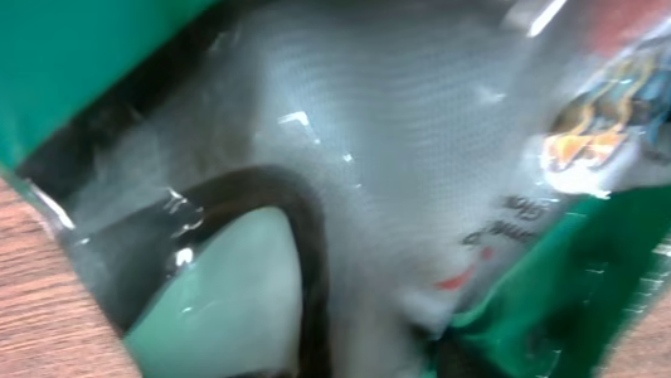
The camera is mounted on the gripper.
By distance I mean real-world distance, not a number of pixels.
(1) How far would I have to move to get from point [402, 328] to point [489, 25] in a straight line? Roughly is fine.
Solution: 6 cm.
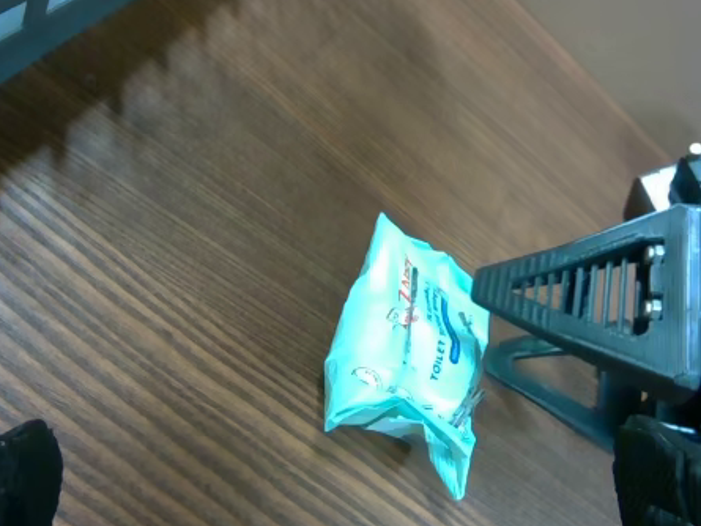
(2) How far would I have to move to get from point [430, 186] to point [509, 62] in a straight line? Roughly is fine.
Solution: 22 cm.
